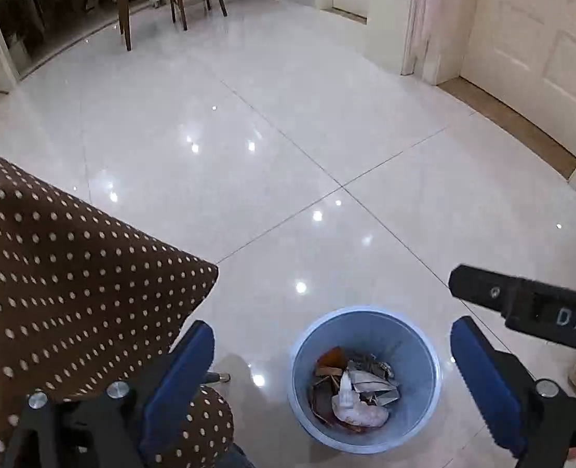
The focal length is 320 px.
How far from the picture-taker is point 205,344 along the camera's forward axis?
10.7 centimetres

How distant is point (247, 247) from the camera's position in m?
0.926

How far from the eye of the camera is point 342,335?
1.901ft

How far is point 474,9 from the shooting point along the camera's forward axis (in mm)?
1047

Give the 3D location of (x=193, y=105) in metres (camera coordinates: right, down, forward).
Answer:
(-0.466, -0.612, 1.410)

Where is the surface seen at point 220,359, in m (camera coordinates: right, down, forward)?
(-0.176, 0.312, 0.750)

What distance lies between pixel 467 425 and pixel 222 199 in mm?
974

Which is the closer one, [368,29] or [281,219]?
[281,219]

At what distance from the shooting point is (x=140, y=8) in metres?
3.108

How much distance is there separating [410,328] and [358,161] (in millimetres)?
735

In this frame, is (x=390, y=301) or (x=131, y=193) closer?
(x=390, y=301)

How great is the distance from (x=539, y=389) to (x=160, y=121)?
1585mm

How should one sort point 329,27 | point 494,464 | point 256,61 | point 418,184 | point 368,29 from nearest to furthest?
point 494,464
point 418,184
point 368,29
point 256,61
point 329,27

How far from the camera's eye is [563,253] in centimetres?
78.0

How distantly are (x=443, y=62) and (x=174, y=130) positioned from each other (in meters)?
1.305

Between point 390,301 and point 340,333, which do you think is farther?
point 390,301

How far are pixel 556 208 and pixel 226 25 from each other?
2.484 m

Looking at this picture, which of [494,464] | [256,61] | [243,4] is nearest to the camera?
[494,464]

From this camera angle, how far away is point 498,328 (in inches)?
27.41

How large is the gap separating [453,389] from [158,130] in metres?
1.482

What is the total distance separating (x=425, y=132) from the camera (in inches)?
45.32

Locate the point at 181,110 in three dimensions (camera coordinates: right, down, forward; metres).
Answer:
(-0.525, -0.583, 1.401)

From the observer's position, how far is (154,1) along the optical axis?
2.963 meters
